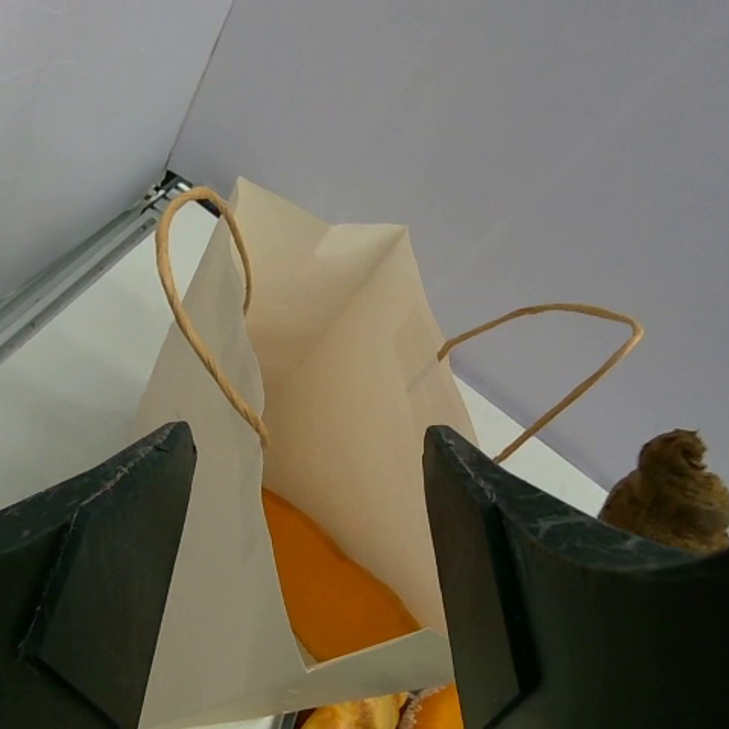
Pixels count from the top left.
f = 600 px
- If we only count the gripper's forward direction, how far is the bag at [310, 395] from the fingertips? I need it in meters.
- Around 0.213 m.
